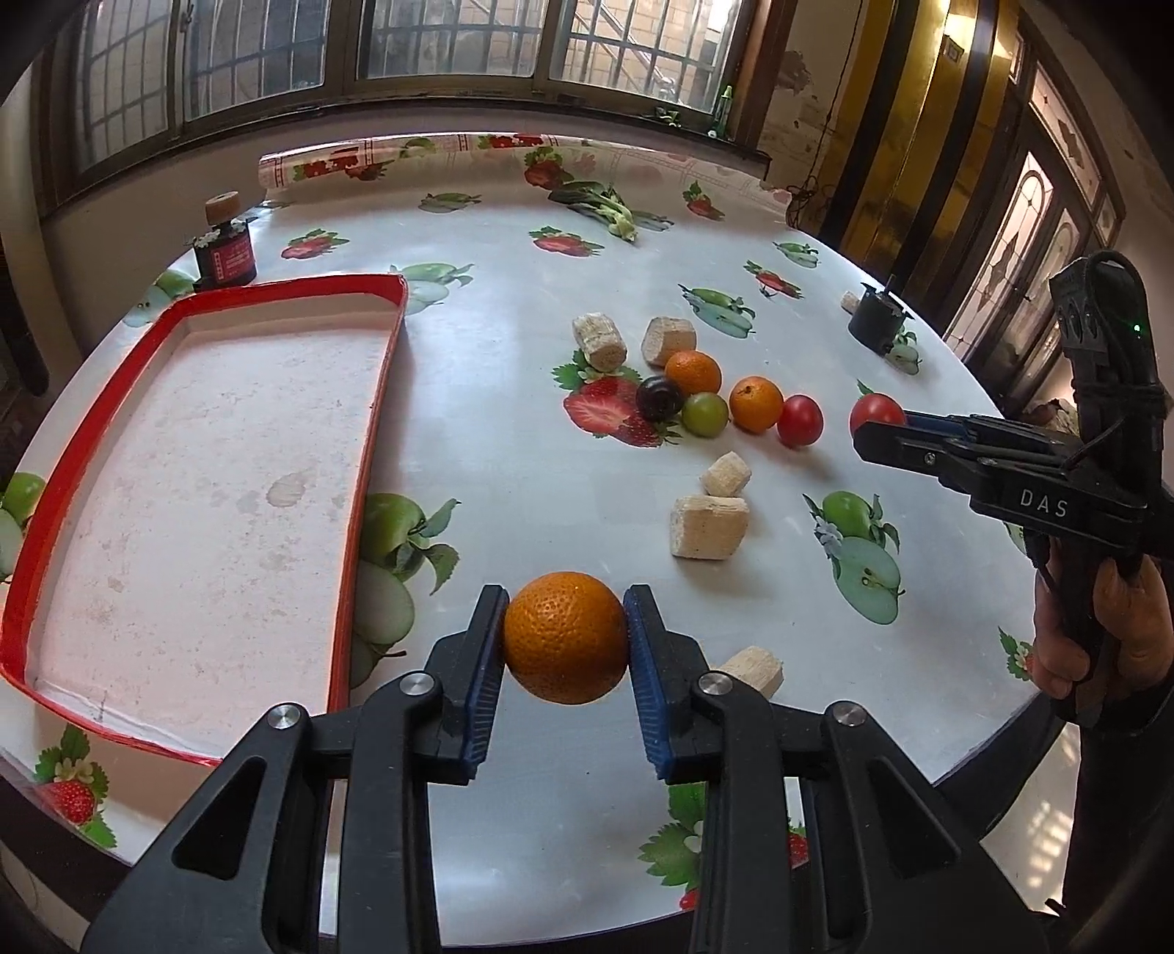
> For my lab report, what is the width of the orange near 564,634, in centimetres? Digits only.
3.1
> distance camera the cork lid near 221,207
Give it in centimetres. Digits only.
25.0
